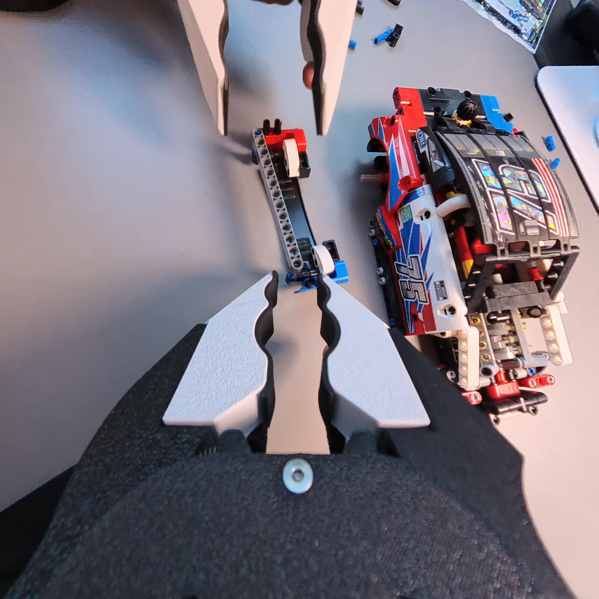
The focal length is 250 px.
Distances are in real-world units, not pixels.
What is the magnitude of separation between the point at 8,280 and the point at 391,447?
220mm

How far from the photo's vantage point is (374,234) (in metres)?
0.201

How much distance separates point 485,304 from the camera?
0.151 meters

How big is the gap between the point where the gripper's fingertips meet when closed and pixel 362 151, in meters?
0.145

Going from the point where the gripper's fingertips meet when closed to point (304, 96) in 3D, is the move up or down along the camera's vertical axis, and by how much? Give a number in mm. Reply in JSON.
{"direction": "up", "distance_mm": 165}

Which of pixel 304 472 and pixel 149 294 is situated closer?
pixel 304 472

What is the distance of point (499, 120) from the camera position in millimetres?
194

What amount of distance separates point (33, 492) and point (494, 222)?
0.928ft

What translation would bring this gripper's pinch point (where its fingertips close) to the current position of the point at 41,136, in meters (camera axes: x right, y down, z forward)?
(-0.174, -0.096, 0.018)

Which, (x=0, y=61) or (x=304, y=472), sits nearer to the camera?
(x=304, y=472)

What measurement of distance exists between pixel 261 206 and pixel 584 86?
42.7 cm

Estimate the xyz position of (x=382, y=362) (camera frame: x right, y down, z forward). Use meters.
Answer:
(0.026, 0.020, 0.080)

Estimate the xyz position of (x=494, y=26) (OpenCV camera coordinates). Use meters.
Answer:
(0.230, -0.321, 0.296)

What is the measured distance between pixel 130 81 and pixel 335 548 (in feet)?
0.947

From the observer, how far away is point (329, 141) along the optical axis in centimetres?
21.7

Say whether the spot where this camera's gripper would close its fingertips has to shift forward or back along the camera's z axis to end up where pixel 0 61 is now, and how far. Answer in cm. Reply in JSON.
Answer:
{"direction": "forward", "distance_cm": 2.2}

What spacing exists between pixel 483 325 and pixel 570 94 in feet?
1.136

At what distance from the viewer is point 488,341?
0.163m

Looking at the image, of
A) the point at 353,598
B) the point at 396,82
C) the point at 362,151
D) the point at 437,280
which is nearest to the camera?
the point at 353,598

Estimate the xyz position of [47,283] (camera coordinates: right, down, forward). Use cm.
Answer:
(-15.4, -1.0, 15.3)

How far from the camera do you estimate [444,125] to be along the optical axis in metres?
0.174

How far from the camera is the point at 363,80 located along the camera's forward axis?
23.9cm

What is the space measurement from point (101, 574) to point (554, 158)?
1.406ft

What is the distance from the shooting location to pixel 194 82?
202mm

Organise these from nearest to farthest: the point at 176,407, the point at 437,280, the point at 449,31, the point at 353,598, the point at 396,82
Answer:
the point at 353,598 < the point at 176,407 < the point at 437,280 < the point at 396,82 < the point at 449,31

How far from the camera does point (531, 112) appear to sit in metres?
0.277

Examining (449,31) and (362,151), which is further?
(449,31)
